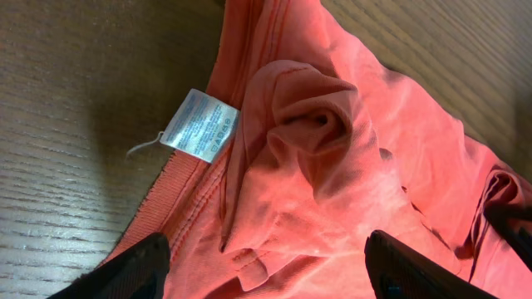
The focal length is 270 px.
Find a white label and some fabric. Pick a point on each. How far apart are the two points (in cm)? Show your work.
White label: at (202, 125), depth ≈ 13.8 cm
Fabric: at (350, 161), depth ≈ 13.7 cm
Offset across the image ≈ 7.7 cm
Depth offset = 13.8 - 13.7 = 0.1 cm
Total distance = sqrt(offset across the image^2 + depth offset^2) = sqrt(7.7^2 + 0.1^2) = 7.7 cm
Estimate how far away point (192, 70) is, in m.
0.145
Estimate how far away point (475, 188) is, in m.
0.252
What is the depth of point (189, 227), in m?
0.142
